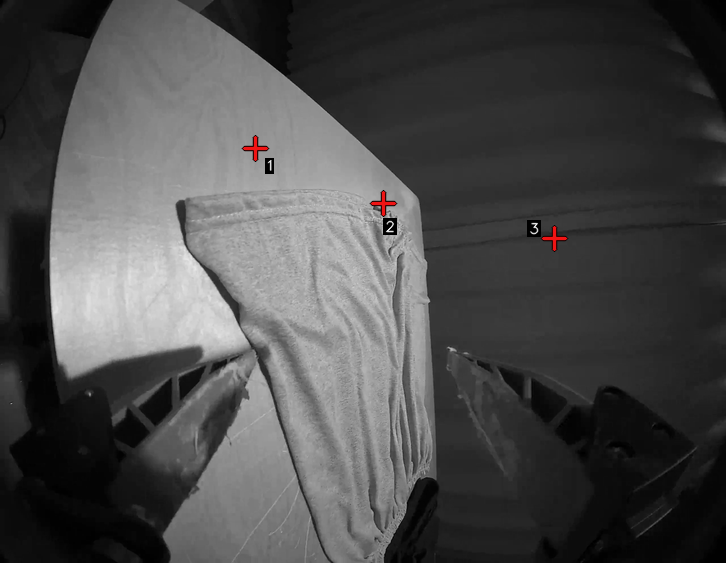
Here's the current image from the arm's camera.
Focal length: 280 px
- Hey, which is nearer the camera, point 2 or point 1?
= point 1
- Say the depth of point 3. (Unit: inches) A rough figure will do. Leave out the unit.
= 36
